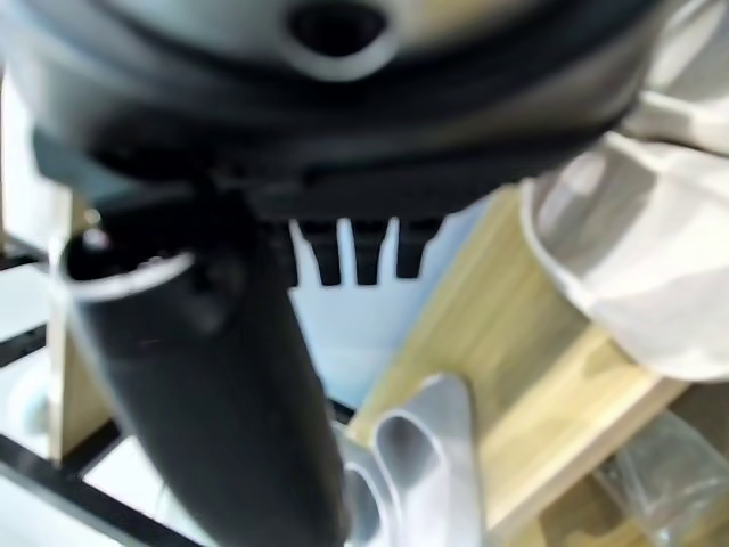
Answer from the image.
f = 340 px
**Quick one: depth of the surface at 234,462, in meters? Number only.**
0.061

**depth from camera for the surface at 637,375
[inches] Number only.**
7.0

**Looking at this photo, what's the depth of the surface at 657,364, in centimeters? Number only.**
14.7

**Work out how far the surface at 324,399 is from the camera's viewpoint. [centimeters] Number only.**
7.6

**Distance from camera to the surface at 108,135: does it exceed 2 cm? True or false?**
True

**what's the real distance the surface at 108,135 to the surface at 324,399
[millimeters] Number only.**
61

